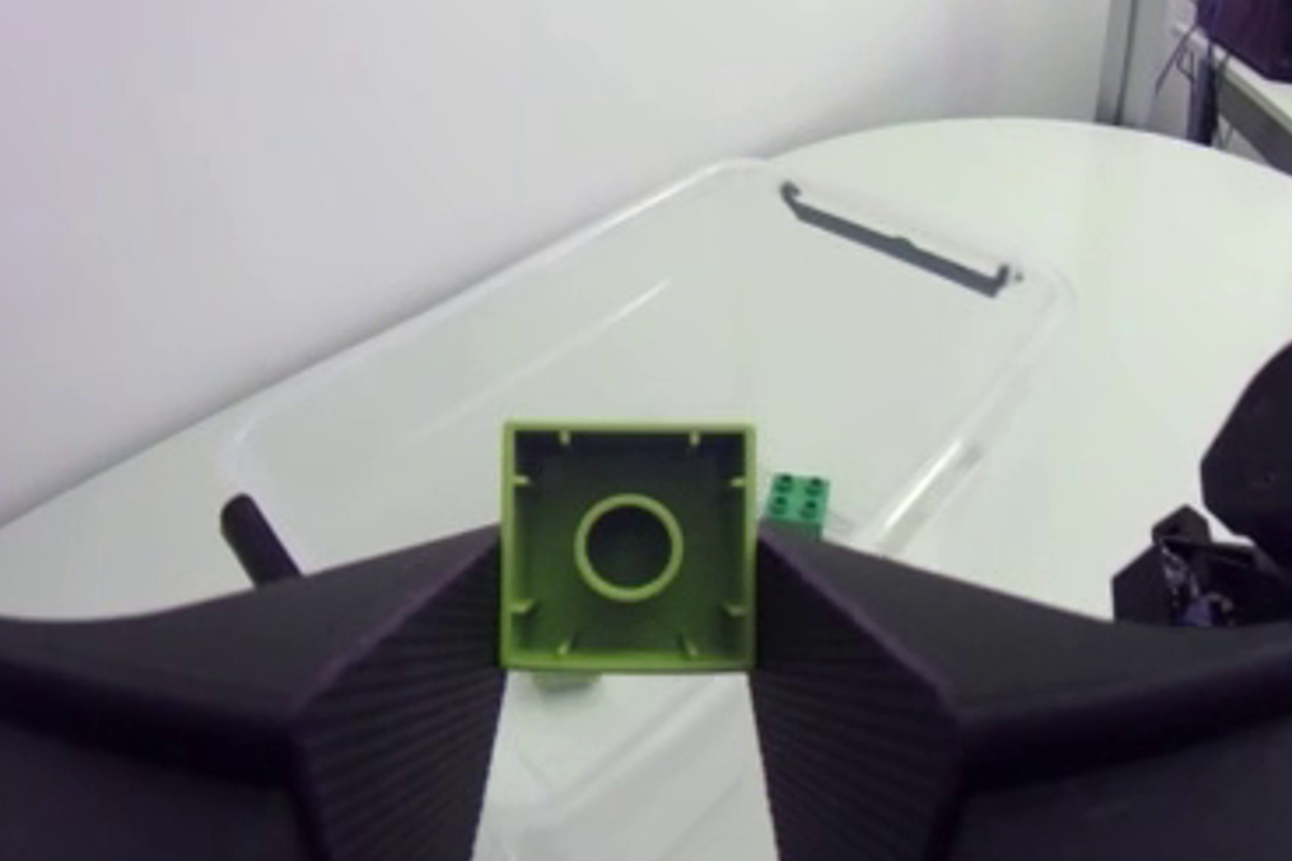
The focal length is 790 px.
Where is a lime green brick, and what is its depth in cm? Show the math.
Location: (628, 547)
Opposite edges: (628, 425), (628, 673)
Size in pixels = 673 - 425 = 248 px
True size: about 3.2 cm
Depth = focal length * true size / size in pixels = 790 * 3.2 / 248 = 10.2 cm
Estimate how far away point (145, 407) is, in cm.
52.0
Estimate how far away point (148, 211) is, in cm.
46.4
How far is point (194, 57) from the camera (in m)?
0.440
